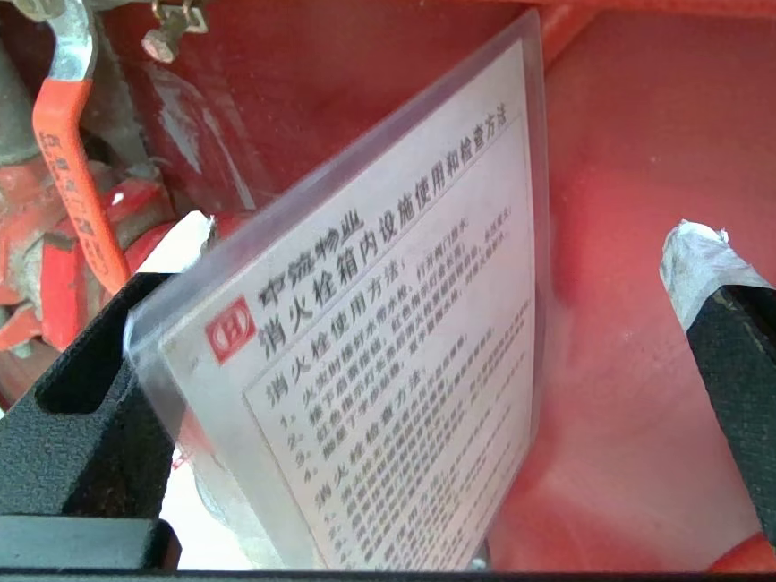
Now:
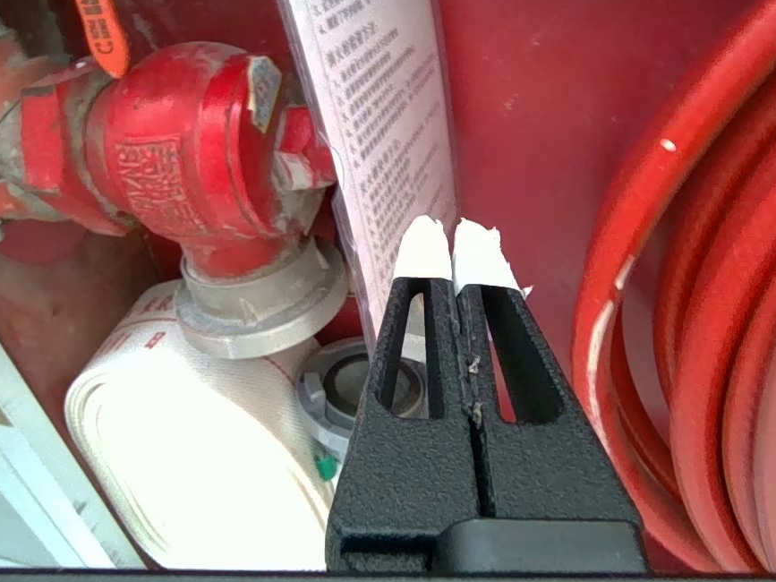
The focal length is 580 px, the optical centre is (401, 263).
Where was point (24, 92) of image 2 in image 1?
[47, 237]
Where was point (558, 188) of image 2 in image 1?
[670, 450]
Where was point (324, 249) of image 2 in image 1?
hidden
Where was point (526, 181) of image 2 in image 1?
[630, 426]
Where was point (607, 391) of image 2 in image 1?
out of view
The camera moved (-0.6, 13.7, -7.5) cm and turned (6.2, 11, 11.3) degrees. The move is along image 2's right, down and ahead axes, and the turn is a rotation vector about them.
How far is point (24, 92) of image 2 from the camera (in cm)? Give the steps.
Same point in image 1: (47, 237)
Lens distortion: small
Without the rotation = (47, 237) rotated by (-6.2, -11, -11.3) degrees = (-123, 394)
Parallax in y = 394 - 92 = 302 px
Pixels from centre = 394 - 263 = 131 px
Depth = (focal length * move down - pixels from centre * move ahead) / parallax = (580 * 13.7 - 131 * (-7.5)) / 302 = (7946 - (-982.5)) / 302 = 8928.5 / 302 = 29.6 cm
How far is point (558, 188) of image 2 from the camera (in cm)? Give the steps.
Same point in image 1: (670, 450)
Lens distortion: small
Without the rotation = (670, 450) rotated by (-6.2, -11, -11.3) degrees = (587, 461)
Parallax in y = 461 - 188 = 273 px
Pixels from centre = 461 - 263 = 198 px
Depth = (focal length * move down - pixels from centre * move ahead) / parallax = (580 * 13.7 - 198 * (-7.5)) / 273 = (7946 - (-1485)) / 273 = 9431 / 273 = 34.5 cm
